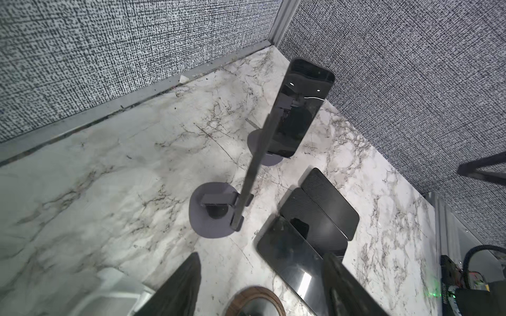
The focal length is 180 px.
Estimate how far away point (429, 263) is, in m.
0.44
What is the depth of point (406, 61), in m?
0.46
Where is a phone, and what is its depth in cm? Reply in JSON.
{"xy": [308, 81], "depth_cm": 24.5}
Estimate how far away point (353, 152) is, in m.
0.49
